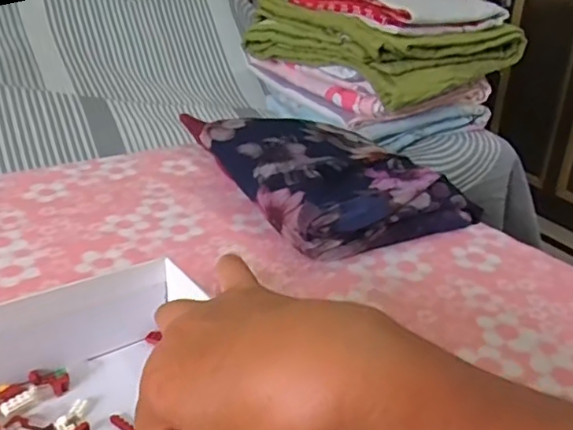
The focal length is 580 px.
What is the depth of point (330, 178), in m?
0.58
